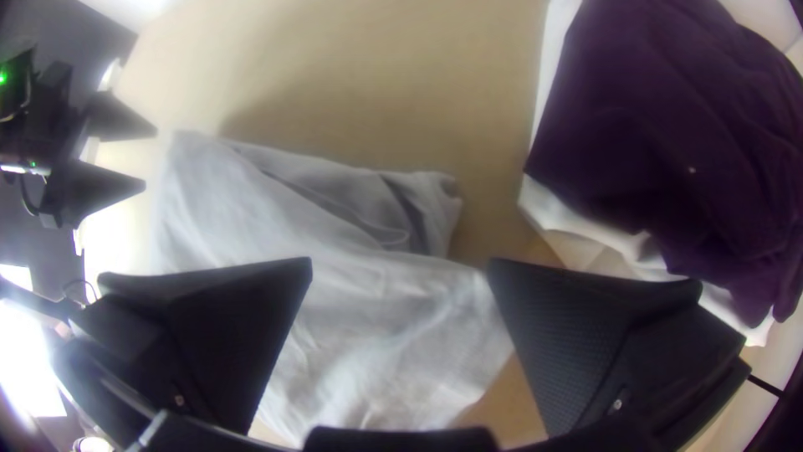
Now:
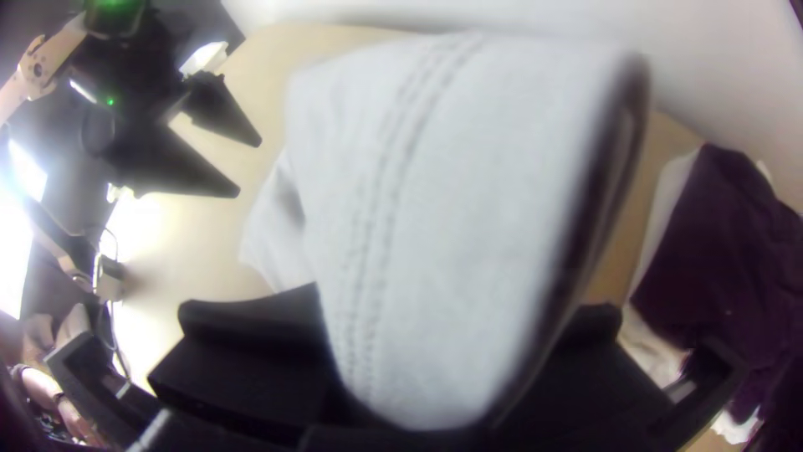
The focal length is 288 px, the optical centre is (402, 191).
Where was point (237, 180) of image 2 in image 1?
[144, 174]
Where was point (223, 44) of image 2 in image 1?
[116, 60]
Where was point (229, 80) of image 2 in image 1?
[121, 88]
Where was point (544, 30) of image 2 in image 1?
out of view
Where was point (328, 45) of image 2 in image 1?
[190, 16]
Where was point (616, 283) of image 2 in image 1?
[511, 148]
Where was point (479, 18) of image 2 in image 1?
out of view
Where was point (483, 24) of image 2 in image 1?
out of view
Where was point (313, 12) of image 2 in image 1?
out of view
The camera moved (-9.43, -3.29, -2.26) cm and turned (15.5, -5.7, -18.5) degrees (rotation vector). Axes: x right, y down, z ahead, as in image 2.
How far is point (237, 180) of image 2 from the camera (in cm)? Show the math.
Same point in image 1: (144, 174)
Lens distortion: too large to triangulate
Depth by eye ≈ 33.9 cm
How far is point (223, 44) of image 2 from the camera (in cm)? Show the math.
Same point in image 1: (116, 60)
Lens distortion: too large to triangulate
Depth by eye ≈ 60.2 cm
